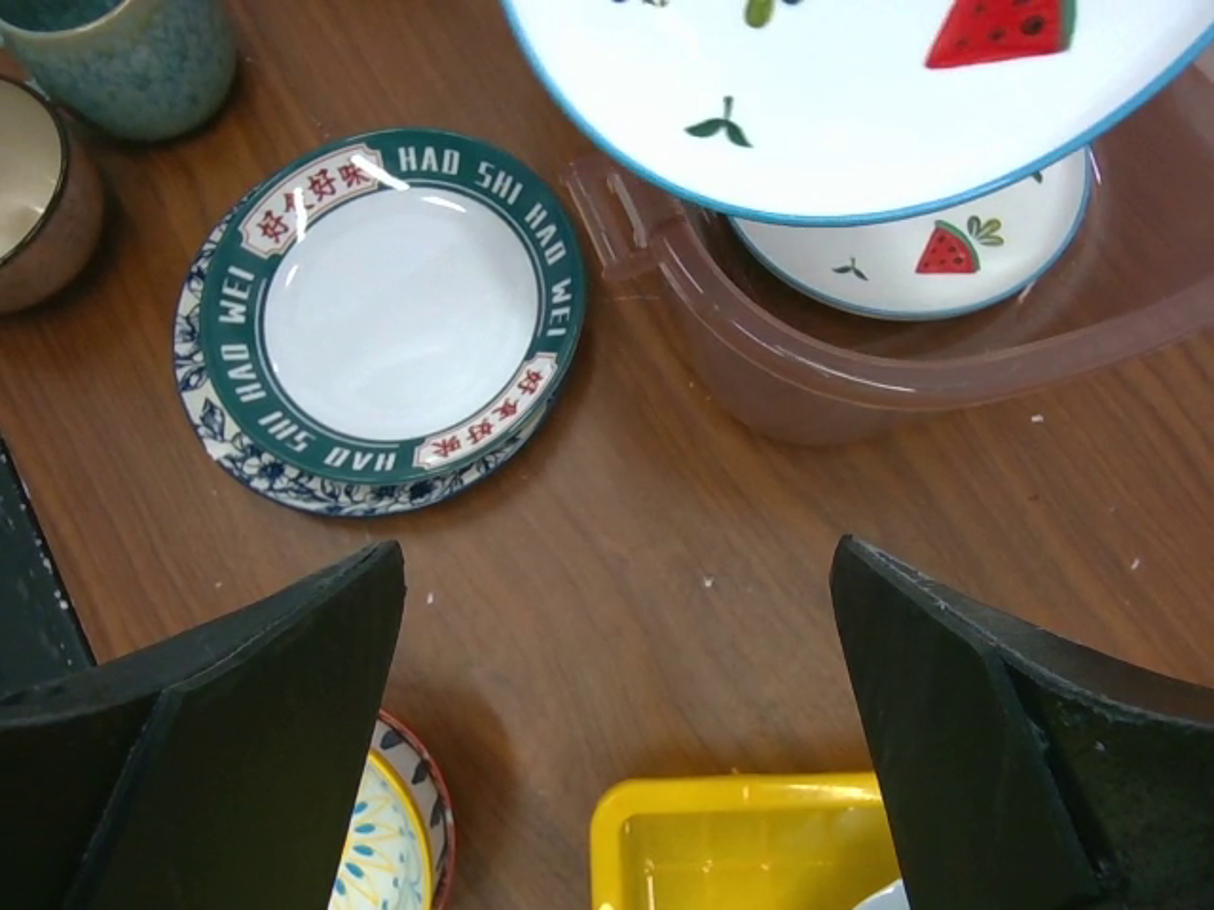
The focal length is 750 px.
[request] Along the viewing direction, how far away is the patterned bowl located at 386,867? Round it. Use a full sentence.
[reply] Looking through the camera, the patterned bowl located at 386,867 is about 30 cm away.
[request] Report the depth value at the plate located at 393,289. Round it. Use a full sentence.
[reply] The depth of the plate located at 393,289 is 40 cm.
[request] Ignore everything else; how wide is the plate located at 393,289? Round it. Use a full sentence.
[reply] The width across the plate located at 393,289 works out to 20 cm.
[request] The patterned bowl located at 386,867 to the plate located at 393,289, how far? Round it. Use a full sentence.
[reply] The patterned bowl located at 386,867 and the plate located at 393,289 are 28 cm apart.
